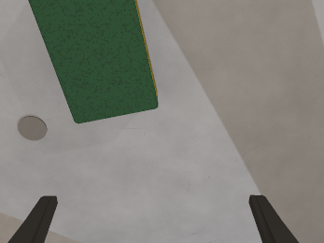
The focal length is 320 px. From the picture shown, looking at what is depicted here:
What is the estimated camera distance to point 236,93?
265 millimetres

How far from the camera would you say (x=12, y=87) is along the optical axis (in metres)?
0.252

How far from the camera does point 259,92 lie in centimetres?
26.5

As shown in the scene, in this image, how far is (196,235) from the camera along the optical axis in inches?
13.86

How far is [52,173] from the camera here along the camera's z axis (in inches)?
11.77

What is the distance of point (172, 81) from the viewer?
0.842 ft

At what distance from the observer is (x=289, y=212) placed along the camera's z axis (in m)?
0.340

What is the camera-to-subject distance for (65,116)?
0.880 feet
